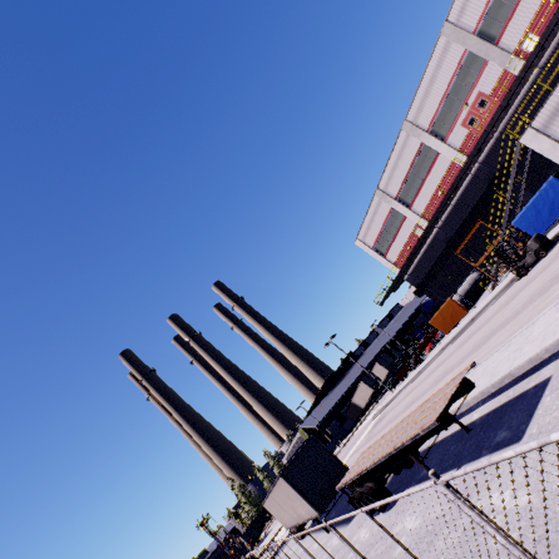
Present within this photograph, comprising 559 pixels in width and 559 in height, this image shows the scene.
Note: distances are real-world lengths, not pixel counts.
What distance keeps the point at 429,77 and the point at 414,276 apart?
2125 centimetres

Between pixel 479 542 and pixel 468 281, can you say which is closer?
pixel 479 542

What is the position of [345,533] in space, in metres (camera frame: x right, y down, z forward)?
(3.04, 11.59, 17.49)

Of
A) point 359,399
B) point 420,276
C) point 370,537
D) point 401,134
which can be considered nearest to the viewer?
point 370,537

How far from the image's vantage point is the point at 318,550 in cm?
1995

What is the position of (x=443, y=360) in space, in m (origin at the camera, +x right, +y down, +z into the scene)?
(12.34, 6.12, 29.06)

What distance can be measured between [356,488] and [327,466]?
450 cm

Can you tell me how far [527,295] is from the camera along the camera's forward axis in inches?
724

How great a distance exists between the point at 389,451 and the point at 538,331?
5.70 m

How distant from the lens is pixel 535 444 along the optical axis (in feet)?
6.53

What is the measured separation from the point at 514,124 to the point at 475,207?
712 centimetres

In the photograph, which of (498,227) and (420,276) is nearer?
(498,227)

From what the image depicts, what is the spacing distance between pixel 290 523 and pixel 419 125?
34.3 m

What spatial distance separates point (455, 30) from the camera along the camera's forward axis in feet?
98.5

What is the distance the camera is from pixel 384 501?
397 centimetres

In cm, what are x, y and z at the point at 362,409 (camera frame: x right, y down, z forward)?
(1574, 2434, 7262)

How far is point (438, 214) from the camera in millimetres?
35919

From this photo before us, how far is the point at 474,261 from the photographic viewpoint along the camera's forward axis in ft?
129

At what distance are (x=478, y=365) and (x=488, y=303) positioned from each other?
46.3ft

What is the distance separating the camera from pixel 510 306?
65.9ft

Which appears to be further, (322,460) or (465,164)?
(465,164)

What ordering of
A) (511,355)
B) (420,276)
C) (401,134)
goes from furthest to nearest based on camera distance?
(420,276) > (401,134) > (511,355)

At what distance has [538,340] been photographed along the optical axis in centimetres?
1077
